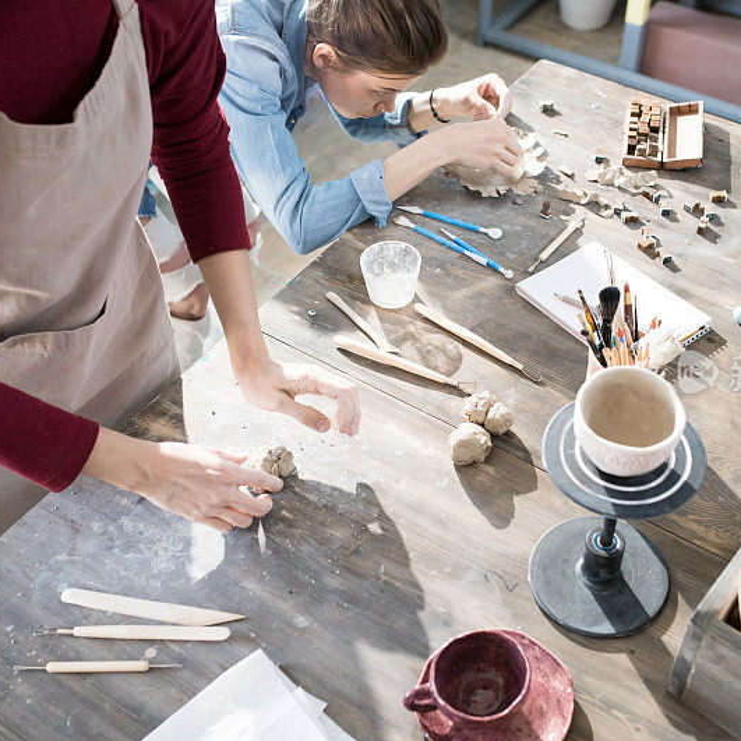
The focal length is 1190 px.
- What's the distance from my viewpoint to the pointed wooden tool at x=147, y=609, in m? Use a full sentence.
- The camera is separated from the pointed wooden tool at x=147, y=609 by 1.166 meters.
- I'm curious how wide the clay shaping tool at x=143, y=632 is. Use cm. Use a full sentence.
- The width across the clay shaping tool at x=143, y=632 works out to 1.3 centimeters.
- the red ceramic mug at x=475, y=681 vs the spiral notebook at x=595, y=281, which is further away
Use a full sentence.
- Of the red ceramic mug at x=475, y=681 and the spiral notebook at x=595, y=281, the one sitting further away is the spiral notebook.
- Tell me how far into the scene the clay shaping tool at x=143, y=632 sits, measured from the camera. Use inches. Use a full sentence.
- The estimated depth of the clay shaping tool at x=143, y=632 from the camera is 45.3 inches.
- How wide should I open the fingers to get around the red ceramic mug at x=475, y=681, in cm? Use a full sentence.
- To grasp the red ceramic mug at x=475, y=681, the gripper must open about 8.5 centimeters.
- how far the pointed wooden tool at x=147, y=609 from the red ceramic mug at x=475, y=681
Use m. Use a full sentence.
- The distance separating the pointed wooden tool at x=147, y=609 and the red ceramic mug at x=475, y=681 is roughly 0.332 meters.
